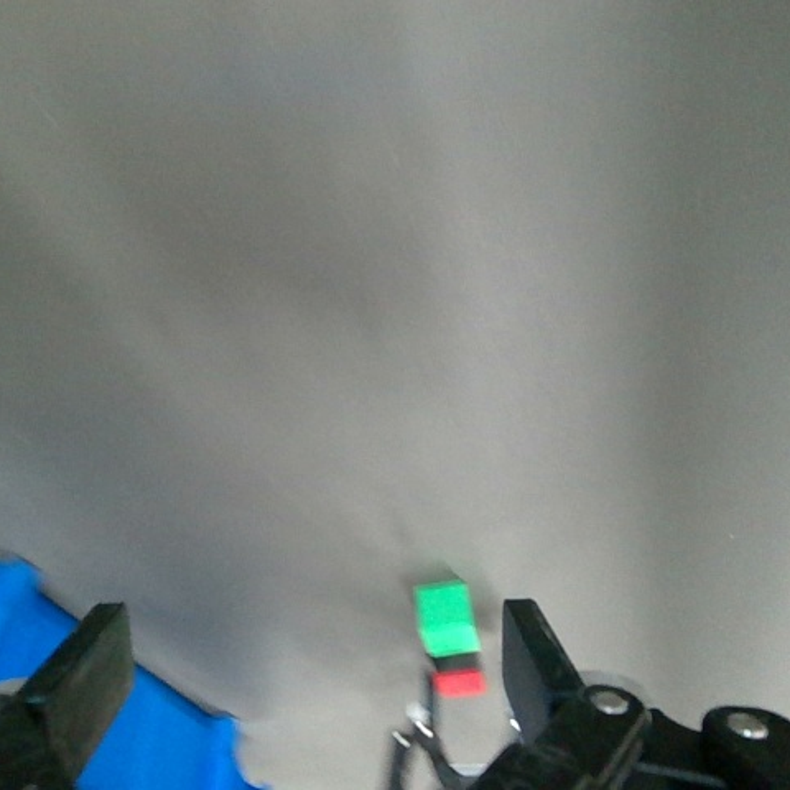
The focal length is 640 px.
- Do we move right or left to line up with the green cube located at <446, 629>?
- Right
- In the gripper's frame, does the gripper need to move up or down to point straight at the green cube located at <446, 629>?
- Down
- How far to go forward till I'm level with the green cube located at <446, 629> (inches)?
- 10.2 inches
